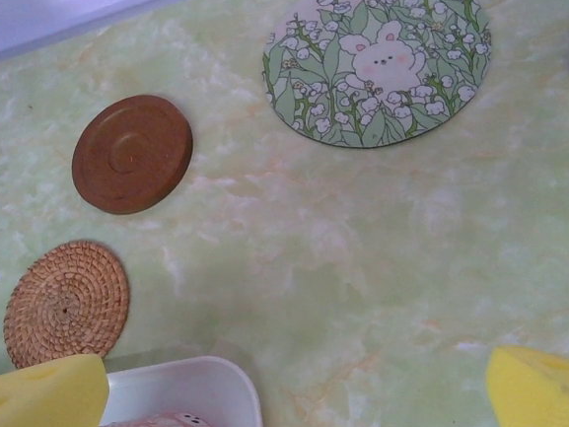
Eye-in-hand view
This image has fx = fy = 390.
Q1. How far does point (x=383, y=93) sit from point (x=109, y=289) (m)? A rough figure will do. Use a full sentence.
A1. distance from point (x=109, y=289) to point (x=383, y=93) is roughly 0.26 metres

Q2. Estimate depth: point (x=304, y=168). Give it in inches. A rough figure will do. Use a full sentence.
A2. The estimated depth of point (x=304, y=168) from the camera is 11 inches.

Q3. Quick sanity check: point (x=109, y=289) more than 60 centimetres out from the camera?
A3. No

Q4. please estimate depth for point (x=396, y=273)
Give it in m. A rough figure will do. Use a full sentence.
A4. The estimated depth of point (x=396, y=273) from the camera is 0.25 metres.

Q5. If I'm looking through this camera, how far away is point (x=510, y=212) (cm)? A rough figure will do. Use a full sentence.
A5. From the viewpoint of this photo, point (x=510, y=212) is 24 centimetres away.

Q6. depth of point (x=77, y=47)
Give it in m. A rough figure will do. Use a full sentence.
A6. The z-distance from the camera to point (x=77, y=47) is 0.40 metres.

